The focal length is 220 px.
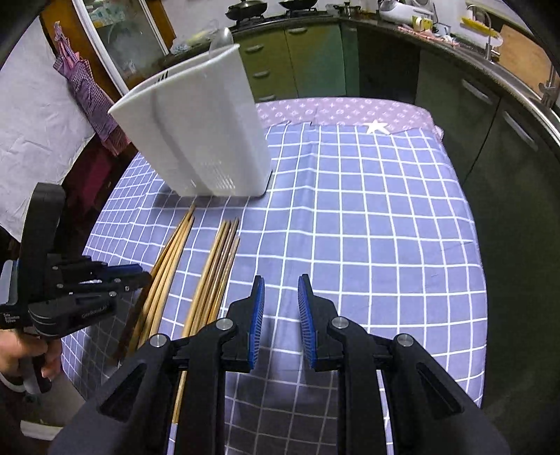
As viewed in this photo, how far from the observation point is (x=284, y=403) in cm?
13.3

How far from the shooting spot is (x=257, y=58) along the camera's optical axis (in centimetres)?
114.5

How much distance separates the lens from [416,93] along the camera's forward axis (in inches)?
24.30

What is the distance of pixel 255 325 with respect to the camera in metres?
0.08

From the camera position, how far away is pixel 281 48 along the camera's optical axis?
1.08 meters

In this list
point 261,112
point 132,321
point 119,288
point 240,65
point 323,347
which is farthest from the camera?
point 261,112

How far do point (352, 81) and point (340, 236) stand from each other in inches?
61.97

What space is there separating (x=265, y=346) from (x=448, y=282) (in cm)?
17.5

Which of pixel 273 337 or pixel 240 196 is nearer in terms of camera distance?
pixel 273 337

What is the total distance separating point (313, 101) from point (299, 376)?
0.40m

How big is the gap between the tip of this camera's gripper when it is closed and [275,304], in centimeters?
5.6

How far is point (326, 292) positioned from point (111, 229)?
1.135 feet

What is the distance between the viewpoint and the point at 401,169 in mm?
221

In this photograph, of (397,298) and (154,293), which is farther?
(154,293)

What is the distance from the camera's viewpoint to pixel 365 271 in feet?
0.57

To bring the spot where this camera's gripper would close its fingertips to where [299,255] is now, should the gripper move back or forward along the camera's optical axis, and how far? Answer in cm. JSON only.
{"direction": "forward", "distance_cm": 6.7}

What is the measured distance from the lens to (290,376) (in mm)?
145

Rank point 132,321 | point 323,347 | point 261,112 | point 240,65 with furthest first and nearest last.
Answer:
point 261,112
point 132,321
point 240,65
point 323,347

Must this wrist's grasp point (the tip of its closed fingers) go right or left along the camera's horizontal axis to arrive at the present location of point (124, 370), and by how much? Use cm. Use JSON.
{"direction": "left", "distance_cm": 5.2}

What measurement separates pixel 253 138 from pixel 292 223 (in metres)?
0.09

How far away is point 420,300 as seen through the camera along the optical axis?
0.490 ft

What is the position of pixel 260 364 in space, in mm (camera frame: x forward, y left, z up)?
(154, 15, -110)

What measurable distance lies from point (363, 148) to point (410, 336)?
24.1 centimetres

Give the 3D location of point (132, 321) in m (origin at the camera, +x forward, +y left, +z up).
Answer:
(0.194, 0.170, -0.105)

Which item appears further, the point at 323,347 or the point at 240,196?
the point at 240,196

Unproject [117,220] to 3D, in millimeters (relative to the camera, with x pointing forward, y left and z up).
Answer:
(293, 274, 18)

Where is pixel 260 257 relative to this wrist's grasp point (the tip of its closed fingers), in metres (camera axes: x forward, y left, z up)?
(0.074, 0.017, 0.011)
